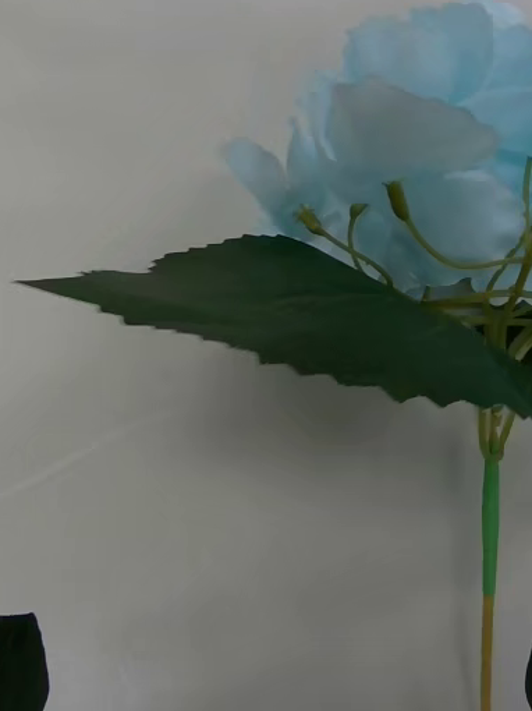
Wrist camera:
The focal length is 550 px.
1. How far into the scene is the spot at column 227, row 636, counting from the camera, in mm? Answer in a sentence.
The scene depth at the spot at column 227, row 636 is 174 millimeters.
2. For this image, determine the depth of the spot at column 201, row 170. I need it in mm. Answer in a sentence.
The estimated depth of the spot at column 201, row 170 from the camera is 181 millimeters.
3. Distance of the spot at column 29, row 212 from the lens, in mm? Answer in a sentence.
The camera is separated from the spot at column 29, row 212 by 173 millimeters.
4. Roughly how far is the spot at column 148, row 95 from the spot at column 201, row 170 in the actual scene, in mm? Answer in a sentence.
The vector from the spot at column 148, row 95 to the spot at column 201, row 170 has a length of 30 millimeters.
